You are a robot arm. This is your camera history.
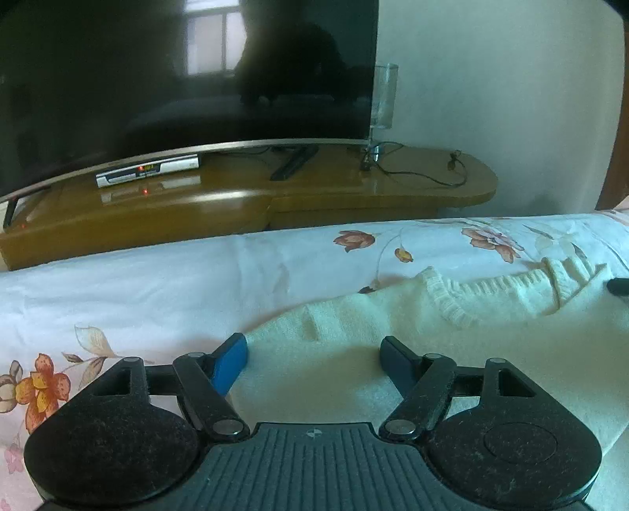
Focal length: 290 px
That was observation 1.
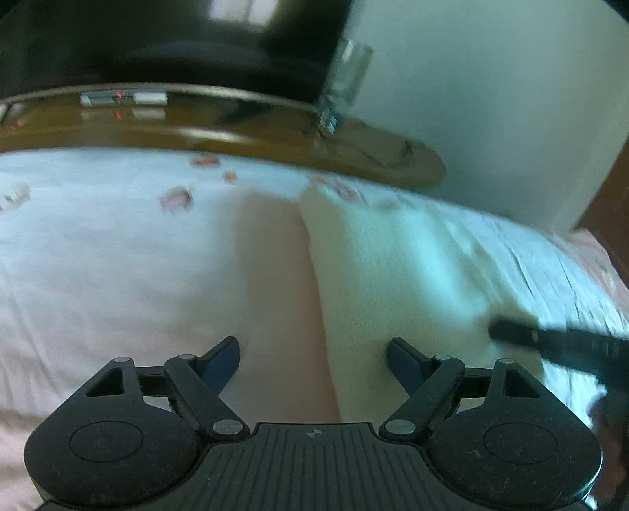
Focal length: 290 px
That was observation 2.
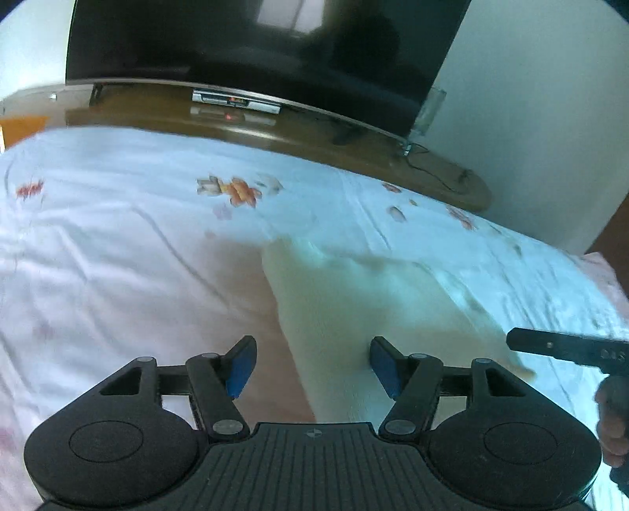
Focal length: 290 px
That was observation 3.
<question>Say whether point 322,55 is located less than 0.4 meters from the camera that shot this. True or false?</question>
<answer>False</answer>
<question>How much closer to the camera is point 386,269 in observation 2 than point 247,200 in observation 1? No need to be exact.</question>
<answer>0.36 meters</answer>
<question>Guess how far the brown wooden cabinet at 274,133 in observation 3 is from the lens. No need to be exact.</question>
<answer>Around 0.74 meters</answer>
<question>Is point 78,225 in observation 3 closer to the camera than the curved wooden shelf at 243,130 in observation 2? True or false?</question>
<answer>True</answer>
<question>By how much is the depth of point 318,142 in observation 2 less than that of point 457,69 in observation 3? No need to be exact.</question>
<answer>0.16 meters</answer>
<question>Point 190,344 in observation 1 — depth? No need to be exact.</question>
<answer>Around 0.14 meters</answer>
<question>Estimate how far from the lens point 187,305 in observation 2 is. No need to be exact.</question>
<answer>Around 0.15 meters</answer>
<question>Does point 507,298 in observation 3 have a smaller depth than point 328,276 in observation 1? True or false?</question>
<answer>False</answer>
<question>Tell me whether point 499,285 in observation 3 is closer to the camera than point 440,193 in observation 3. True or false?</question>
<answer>True</answer>
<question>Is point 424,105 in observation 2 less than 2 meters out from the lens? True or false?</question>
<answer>True</answer>
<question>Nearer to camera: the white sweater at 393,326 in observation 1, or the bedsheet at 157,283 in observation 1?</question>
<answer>The white sweater</answer>
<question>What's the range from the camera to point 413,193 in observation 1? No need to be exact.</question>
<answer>Around 0.56 meters</answer>
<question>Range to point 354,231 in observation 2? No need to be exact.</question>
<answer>Around 0.17 meters</answer>
